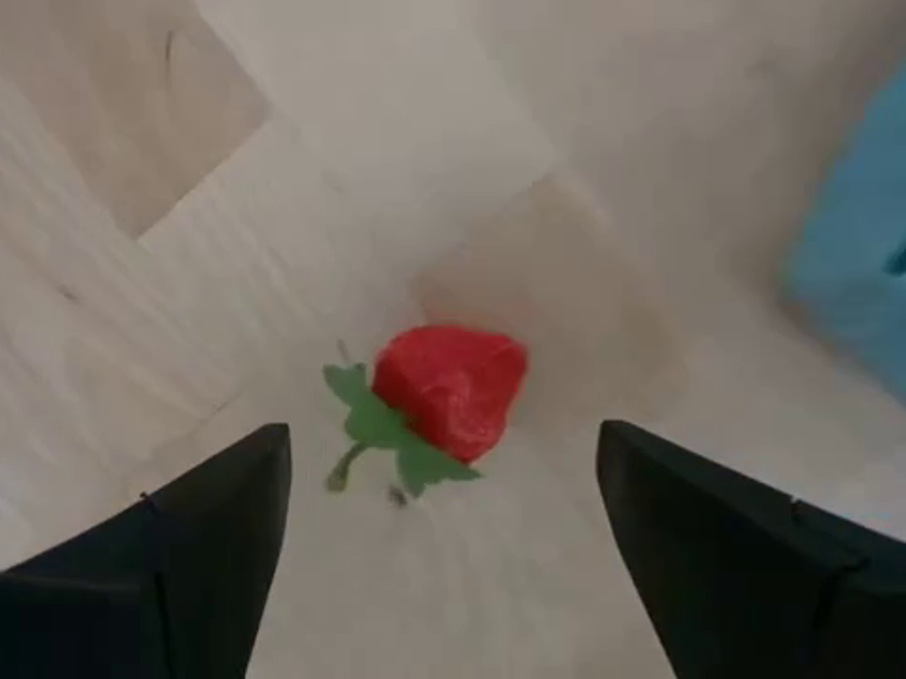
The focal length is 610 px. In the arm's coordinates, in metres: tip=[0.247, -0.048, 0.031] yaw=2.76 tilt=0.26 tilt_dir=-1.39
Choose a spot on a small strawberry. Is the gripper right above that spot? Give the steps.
Small strawberry: at (448, 393)
Going straight down, the gripper lands at: (445, 428)
Gap right in the picture ≈ 0.001 m
Gap up in the picture ≈ 0.007 m
Picture right, in the arm's axes = (cos(yaw), sin(yaw)) = (cos(2.76), sin(2.76)) = (-0.928, 0.372)
Picture up, in the arm's axes = (-sin(yaw), cos(yaw)) = (-0.372, -0.928)
Move = gap right × picture right + gap up × picture up = 0.001 × (-0.928, 0.372) + 0.007 × (-0.372, -0.928) = (-0.004, -0.006) m
Target = tip + move = (0.247, -0.048) + (-0.004, -0.006) = (0.243, -0.054) m
Length of the move = √((-0.004)² + (-0.006)²) = 0.007 m
Lined up (within 0.02 m)? 0.007 < 0.02, so yes
